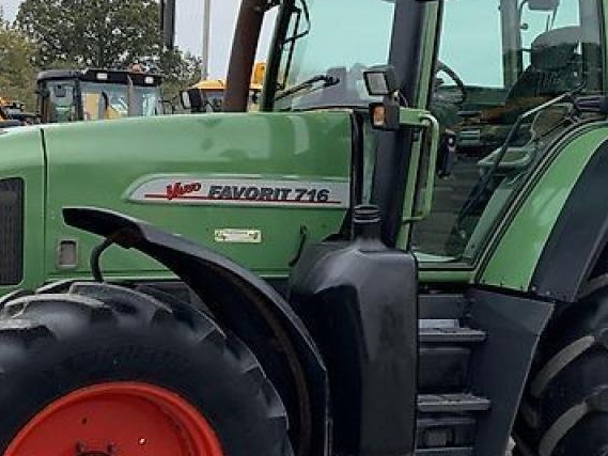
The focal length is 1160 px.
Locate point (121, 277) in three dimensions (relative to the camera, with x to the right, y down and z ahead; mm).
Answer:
(-571, 154, 3632)

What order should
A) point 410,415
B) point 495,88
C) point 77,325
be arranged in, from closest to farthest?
1. point 77,325
2. point 410,415
3. point 495,88

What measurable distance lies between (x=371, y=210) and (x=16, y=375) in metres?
1.32

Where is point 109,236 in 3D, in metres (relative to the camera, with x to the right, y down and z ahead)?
(-0.54, 0.02, 3.22)

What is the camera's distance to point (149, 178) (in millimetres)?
3641

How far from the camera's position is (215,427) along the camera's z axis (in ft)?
10.3

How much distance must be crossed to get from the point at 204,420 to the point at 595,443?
1.39m

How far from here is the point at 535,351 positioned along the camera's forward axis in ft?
12.5

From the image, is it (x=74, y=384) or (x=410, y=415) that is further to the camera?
(x=410, y=415)

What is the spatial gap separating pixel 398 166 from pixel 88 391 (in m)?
1.34

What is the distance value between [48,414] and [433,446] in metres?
1.34

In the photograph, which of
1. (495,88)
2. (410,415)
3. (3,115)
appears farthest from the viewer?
(3,115)

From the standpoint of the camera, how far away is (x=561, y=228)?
3.84m

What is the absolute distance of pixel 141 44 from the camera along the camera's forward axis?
54.9 metres

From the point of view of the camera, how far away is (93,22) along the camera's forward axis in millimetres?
55335

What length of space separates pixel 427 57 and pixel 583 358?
3.69ft

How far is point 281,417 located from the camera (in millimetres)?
3214

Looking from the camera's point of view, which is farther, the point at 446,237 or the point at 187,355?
the point at 446,237

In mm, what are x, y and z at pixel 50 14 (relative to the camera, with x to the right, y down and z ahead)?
(-11962, -10080, 55343)

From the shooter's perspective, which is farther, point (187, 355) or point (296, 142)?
point (296, 142)

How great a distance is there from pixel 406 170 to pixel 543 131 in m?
0.70

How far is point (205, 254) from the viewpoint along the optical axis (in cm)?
315

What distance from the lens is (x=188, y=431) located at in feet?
10.4
